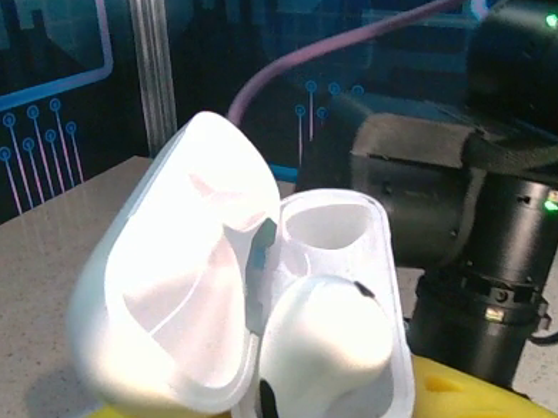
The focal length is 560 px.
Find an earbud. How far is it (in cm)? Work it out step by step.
Pixel: (327, 337)
Endpoints: (260, 398), (372, 295)
Apparent size = sqrt((372 - 260)**2 + (398 - 295)**2) = 152 px
True size ~ 1.7 cm
Distance from the camera = focal length * true size / apparent size = 560 * 1.7 / 152 = 6.3 cm
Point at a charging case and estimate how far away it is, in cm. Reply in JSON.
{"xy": [181, 283], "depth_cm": 6.4}
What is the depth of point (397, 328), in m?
0.068
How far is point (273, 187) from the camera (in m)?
0.100
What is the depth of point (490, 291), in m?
0.248
